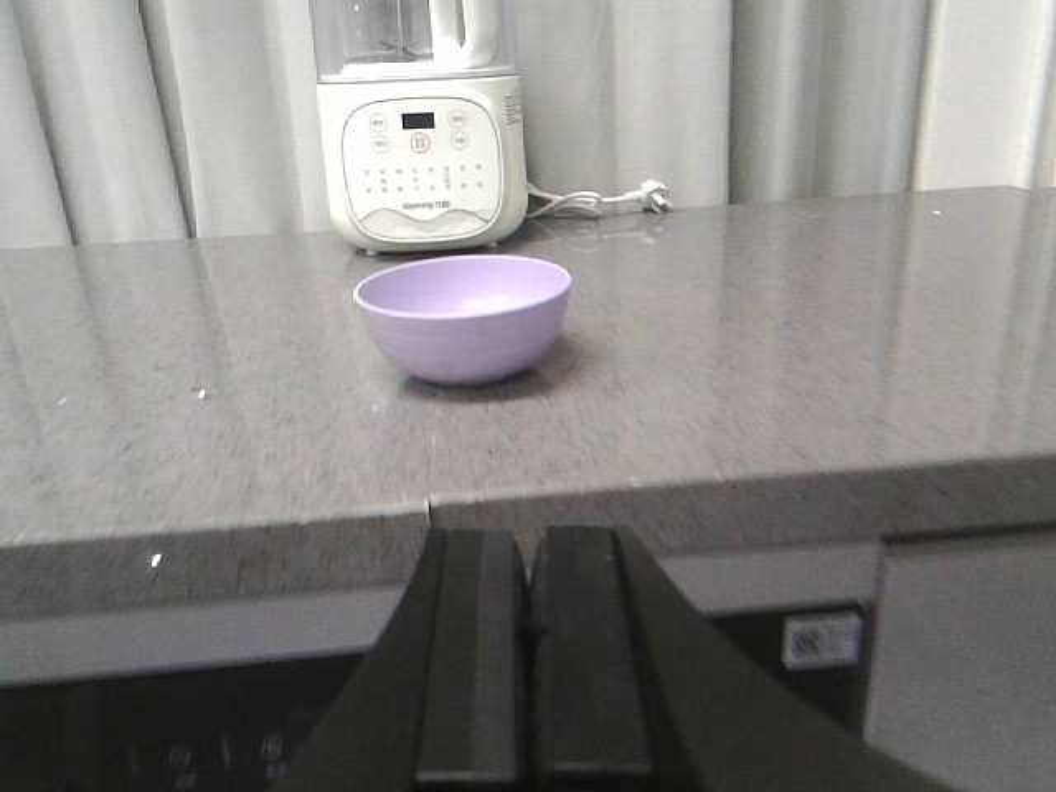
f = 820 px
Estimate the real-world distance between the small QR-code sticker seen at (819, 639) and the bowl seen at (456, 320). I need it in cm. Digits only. 25.7
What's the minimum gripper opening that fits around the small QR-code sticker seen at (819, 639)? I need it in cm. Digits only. 4.2
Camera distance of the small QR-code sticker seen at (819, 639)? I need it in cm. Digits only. 43.6
